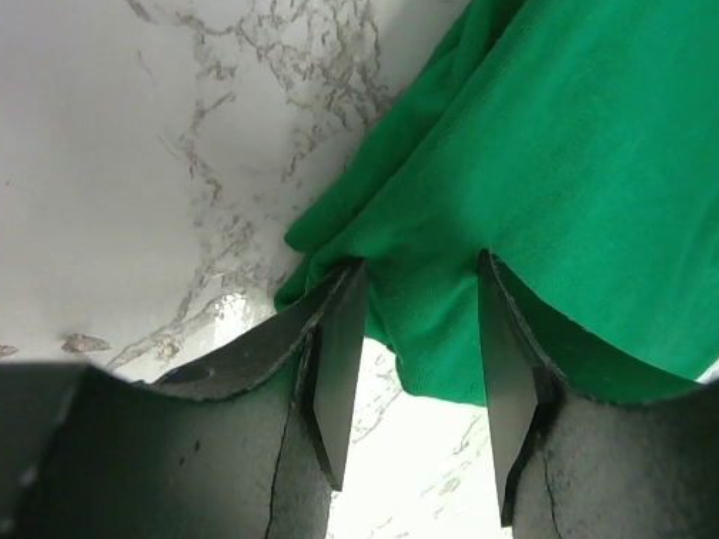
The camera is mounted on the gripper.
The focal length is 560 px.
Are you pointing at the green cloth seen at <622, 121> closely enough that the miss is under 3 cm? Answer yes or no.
no
